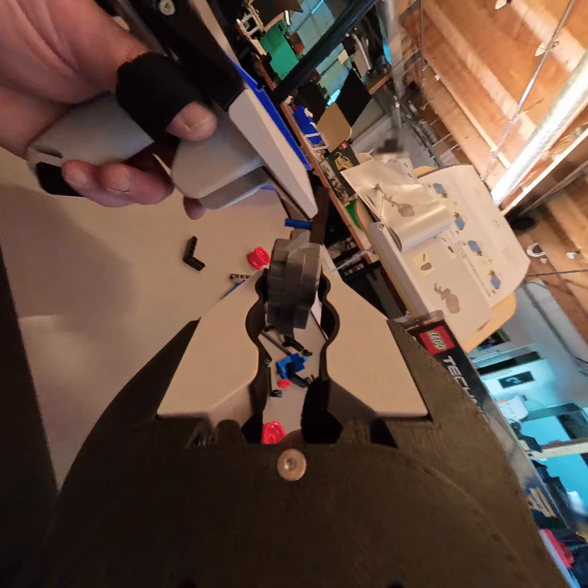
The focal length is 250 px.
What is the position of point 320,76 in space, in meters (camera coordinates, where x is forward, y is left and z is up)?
(4.942, -0.537, 4.359)

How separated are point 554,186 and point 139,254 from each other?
5248 millimetres

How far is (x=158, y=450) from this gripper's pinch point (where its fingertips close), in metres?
0.114

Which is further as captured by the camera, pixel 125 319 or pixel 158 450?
pixel 125 319

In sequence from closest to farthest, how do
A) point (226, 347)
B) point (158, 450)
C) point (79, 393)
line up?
point (158, 450) < point (226, 347) < point (79, 393)

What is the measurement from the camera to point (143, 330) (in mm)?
198

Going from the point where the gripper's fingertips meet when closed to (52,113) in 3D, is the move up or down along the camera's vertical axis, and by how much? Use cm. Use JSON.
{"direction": "up", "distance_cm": 7.6}

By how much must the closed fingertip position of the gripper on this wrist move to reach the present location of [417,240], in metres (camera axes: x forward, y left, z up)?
(0.274, -0.213, 0.077)

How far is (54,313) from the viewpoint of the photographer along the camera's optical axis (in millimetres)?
158

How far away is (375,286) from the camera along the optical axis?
1.530m

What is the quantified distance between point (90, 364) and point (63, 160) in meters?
0.121

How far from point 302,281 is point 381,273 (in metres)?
1.508

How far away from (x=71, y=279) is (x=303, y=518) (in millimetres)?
212

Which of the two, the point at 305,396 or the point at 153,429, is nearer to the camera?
the point at 153,429

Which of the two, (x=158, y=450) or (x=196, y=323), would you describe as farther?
(x=196, y=323)

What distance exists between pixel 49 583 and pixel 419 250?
492 mm

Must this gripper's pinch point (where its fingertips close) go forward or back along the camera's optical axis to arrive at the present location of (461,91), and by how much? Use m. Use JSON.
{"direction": "forward", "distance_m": 4.709}

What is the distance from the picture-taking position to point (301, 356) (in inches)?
14.07

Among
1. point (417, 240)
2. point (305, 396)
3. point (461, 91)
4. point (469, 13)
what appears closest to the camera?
point (305, 396)

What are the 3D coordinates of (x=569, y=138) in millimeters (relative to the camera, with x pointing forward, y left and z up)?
(2829, -3162, 1779)

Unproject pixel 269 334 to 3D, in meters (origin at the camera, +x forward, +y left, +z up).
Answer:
(0.330, 0.033, -0.055)

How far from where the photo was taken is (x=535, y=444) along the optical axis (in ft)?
14.067

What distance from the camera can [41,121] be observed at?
0.409 ft

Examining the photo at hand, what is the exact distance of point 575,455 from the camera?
178.43 inches

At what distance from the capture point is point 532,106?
11.283 ft

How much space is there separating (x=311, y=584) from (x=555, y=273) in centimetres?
724.1

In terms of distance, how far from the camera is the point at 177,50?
10.6cm
